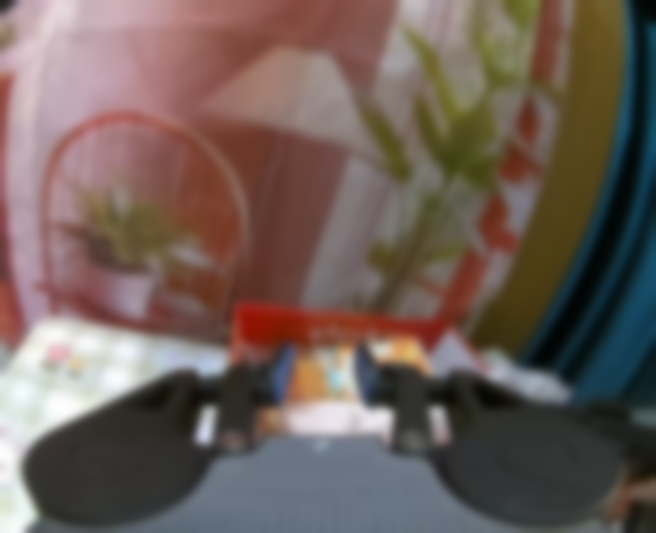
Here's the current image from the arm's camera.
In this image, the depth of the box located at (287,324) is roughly 34.3 centimetres.
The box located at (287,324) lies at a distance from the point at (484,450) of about 30.2 centimetres.
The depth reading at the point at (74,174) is 34.7 centimetres.
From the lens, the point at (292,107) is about 36.0 centimetres away.
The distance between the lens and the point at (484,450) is 5.1 centimetres.
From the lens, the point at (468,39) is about 32.6 centimetres away.
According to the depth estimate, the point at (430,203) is 46.8 centimetres from the camera.
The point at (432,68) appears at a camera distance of 35.3 centimetres.
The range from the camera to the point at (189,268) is 44.4 centimetres.
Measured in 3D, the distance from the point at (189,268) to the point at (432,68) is 47.7 centimetres.
